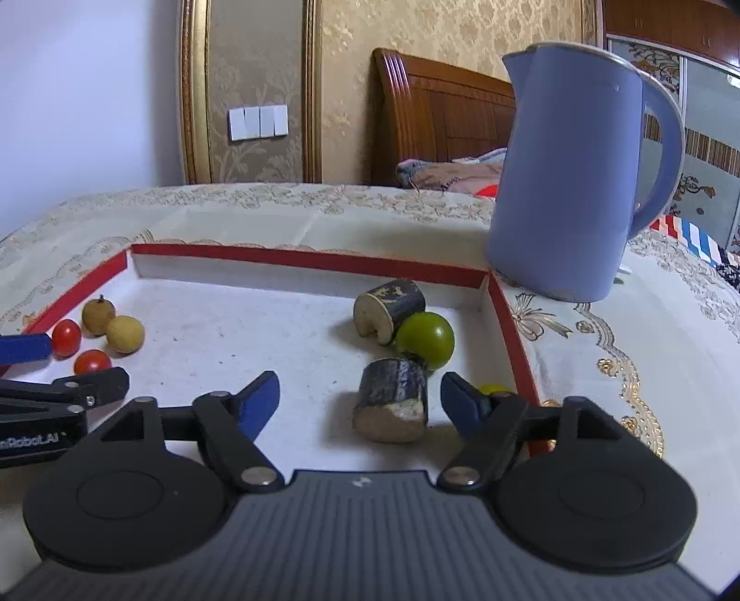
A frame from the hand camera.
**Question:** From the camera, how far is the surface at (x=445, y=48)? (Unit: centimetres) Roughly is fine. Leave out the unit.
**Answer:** 113

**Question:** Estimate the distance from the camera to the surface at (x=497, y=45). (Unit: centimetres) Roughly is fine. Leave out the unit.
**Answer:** 126

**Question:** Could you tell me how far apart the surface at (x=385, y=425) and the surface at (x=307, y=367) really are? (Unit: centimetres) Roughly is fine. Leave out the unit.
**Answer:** 7

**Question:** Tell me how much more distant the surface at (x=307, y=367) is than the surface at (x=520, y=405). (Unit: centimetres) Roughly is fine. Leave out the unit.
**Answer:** 11

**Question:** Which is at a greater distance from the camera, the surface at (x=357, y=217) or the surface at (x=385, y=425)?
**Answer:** surface at (x=357, y=217)

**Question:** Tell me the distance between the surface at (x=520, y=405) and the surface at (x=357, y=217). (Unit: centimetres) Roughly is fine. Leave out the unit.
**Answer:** 36

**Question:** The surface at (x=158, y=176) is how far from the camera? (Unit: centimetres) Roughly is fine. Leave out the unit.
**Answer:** 83

